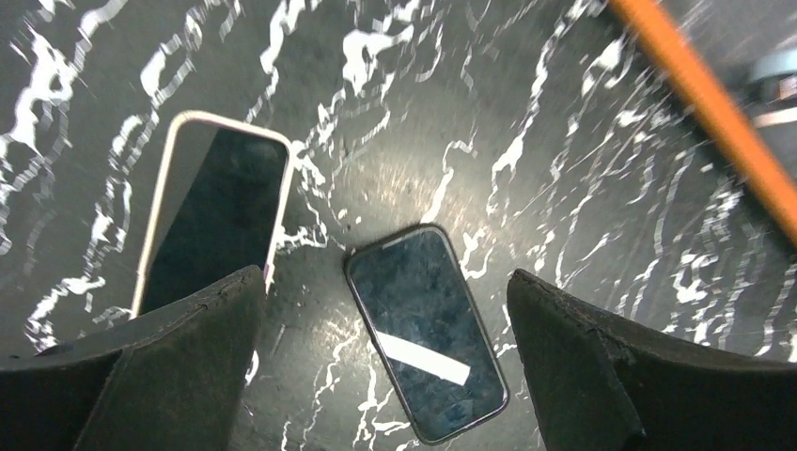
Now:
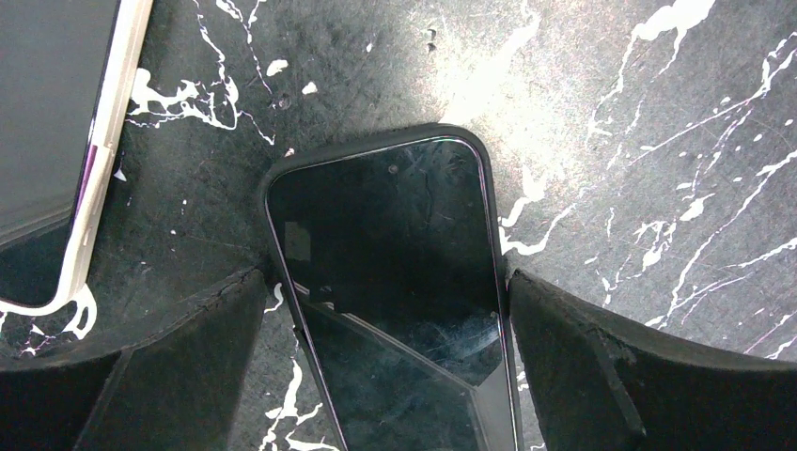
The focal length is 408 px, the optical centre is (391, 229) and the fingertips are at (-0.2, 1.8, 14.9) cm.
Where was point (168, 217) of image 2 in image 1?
[296, 296]
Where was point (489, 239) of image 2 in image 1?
[457, 272]
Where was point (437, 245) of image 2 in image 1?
[433, 281]
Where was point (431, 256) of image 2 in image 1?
[432, 285]
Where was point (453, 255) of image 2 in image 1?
[442, 282]
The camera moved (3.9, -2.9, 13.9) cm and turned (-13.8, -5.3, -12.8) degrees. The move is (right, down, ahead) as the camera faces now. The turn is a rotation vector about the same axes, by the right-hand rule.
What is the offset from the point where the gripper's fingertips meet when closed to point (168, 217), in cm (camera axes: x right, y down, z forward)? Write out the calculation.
In image 1: (296, 296)
Lens distortion: small
Without the rotation = (296, 296) rotated by (13.8, 5.3, 12.8) degrees = (334, 179)
Disparity in x = 334 - 168 = 166 px
Pixels from centre = 334 - 391 = -57 px
Depth = (focal length * move right - pixels from centre * move ahead) / disparity = (408 * 3.9 - (-57) * 13.9) / 166 = (1591.2 - (-792.3)) / 166 = 2383.5 / 166 = 14.4 cm
Right of the camera = (x - centre x) * depth / focal length = (168 - 391) * 14.4 / 408 = -7.9 cm
Down from the camera = (y - centre y) * depth / focal length = (217 - 229) * 14.4 / 408 = -0.4 cm
From the fingertips = (right, down, depth) - fingertips = (-7.9, -0.4, 14.4) - (-0.2, 1.8, 14.9) = (-7.7, -2.2, -0.5) cm
Between the fingers? no
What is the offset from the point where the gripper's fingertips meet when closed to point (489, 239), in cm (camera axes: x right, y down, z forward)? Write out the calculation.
In image 1: (457, 272)
Lens distortion: small
Without the rotation = (457, 272) rotated by (13.8, 5.3, 12.8) degrees = (496, 192)
Disparity in y = 192 - 239 = -47 px
Pixels from centre = 192 - 229 = -37 px
Depth = (focal length * move down - pixels from centre * move ahead) / disparity = (408 * (-2.9) - (-37) * 13.9) / (-47) = (-1183.2 - (-514.3)) / (-47) = -668.9 / (-47) = 14.2 cm
Right of the camera = (x - centre x) * depth / focal length = (489 - 391) * 14.2 / 408 = 3.4 cm
Down from the camera = (y - centre y) * depth / focal length = (239 - 229) * 14.2 / 408 = 0.3 cm
From the fingertips = (right, down, depth) - fingertips = (3.4, 0.3, 14.2) - (-0.2, 1.8, 14.9) = (3.6, -1.5, -0.7) cm
Between the fingers? maybe
